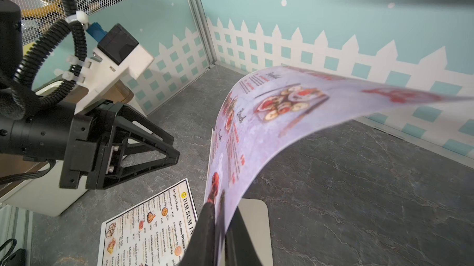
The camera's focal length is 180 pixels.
Left or right of the gripper: the paper seen at (x=146, y=236)?
Left.
Project the fingertip-to-paper seen at (x=146, y=236) vector onto the approach axis: how long is it? A rough figure will do.
Around 6 inches.
Relative to the claw's center line in the wrist camera, how far up or down is the paper seen at (x=146, y=236)? A rough figure will do.
Down by 11 inches.
